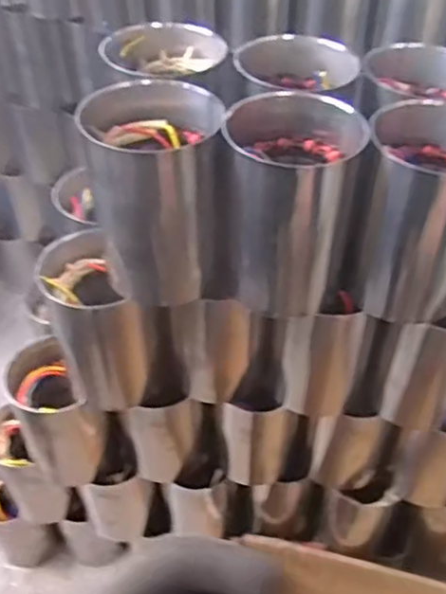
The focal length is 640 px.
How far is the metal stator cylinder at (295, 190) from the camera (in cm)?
45.6
